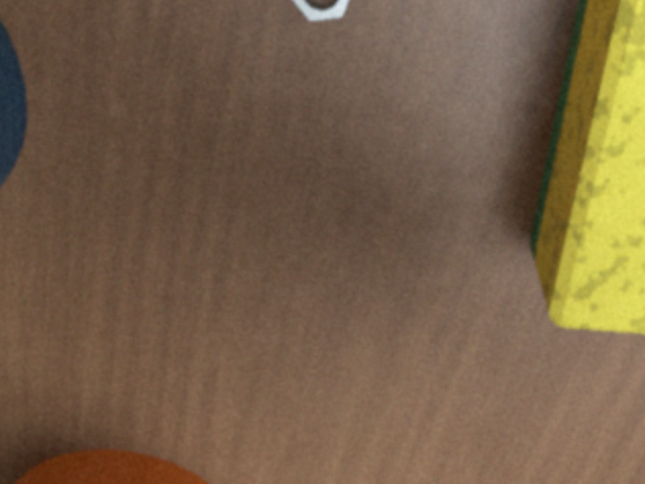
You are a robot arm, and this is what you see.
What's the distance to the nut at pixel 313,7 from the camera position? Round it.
14 centimetres

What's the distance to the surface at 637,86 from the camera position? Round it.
12 centimetres

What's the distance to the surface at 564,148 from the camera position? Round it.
14 centimetres

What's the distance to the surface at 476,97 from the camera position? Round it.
15 centimetres

